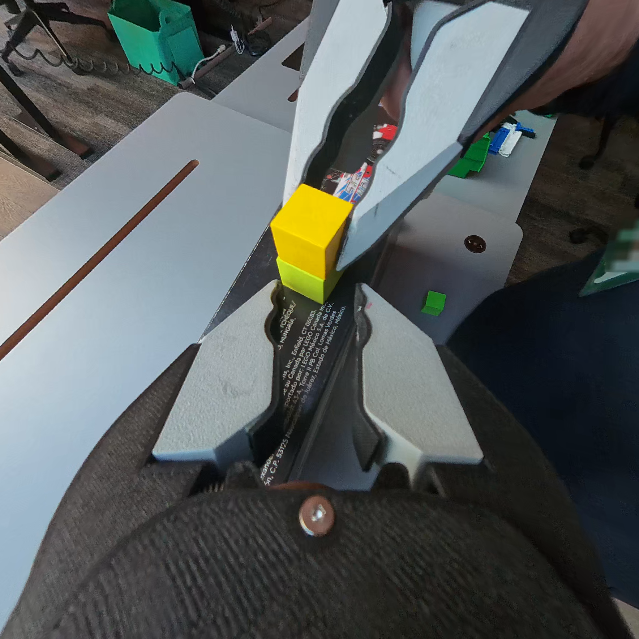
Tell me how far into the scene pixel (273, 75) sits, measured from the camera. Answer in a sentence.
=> The depth is 73.9 centimetres.
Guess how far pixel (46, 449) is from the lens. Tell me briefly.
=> About 37.3 centimetres.
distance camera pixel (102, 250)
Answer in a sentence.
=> That's 48.1 centimetres.
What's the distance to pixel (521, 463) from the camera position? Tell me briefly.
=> About 6.2 centimetres.
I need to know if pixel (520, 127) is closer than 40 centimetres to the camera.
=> no
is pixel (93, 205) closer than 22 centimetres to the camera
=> no
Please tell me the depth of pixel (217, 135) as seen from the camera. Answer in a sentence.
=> It's roughly 57.6 centimetres from the lens.
